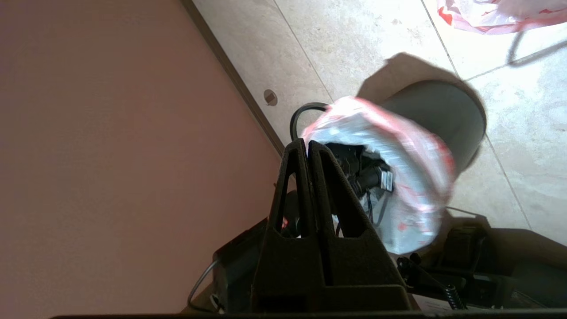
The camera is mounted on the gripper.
I need to know: is the surface at x=81, y=83 over 44cm from the camera? Answer yes or no. yes
How far does the camera sit from the surface at x=516, y=123? No need to be exact. Tell me briefly. Estimated at 53cm.
From the camera's point of view, is the surface at x=149, y=305 more than 32cm away? Answer yes or no. yes
dist the surface at x=149, y=305 to the surface at x=134, y=249? No need to be exact. Answer in a sentence. I get 15cm.
Say how much deeper the surface at x=500, y=158 sits than the surface at x=520, y=301. No need to be exact. Answer in a sentence. The surface at x=500, y=158 is farther by 10cm.
Find the real distance, not the image one, between the surface at x=520, y=301 and the surface at x=81, y=83. No need to be exact. Tell me briefly. Roughly 105cm.
